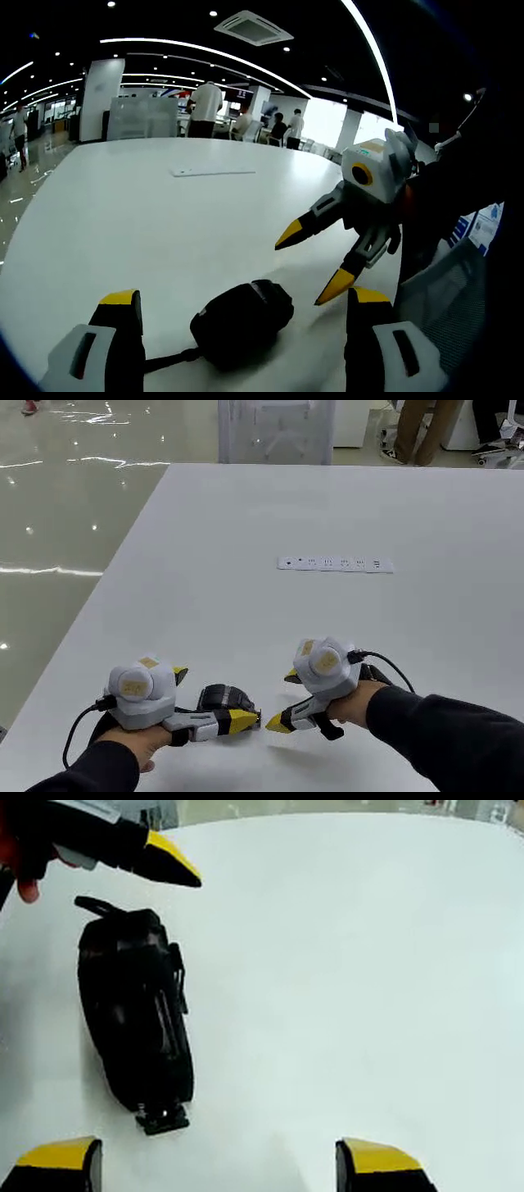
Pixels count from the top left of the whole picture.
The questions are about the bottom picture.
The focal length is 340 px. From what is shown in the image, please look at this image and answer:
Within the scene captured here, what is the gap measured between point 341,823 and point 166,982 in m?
0.48

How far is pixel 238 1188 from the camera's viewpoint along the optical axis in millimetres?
146

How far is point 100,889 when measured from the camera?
0.33 m

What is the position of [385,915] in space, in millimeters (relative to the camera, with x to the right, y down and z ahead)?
(123, -76, 307)

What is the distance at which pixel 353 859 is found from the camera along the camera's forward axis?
394 mm

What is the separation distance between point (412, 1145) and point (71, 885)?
0.41 m

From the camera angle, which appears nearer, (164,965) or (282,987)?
(164,965)

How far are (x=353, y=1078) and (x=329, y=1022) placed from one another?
44 mm

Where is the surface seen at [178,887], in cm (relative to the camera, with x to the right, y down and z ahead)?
(-8.5, -11.3, 32.7)

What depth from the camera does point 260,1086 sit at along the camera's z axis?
0.18 m

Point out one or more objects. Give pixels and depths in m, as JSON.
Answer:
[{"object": "tape measure", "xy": [138, 1012], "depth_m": 0.143}]

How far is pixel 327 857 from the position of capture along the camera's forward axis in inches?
15.42

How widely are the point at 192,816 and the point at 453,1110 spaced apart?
2.92m

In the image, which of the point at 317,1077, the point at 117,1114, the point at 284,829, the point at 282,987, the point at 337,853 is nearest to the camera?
the point at 117,1114

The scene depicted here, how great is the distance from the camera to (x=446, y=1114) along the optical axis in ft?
0.57

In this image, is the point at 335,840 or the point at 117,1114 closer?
the point at 117,1114

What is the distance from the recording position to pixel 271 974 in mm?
246

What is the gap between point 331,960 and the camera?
259 millimetres
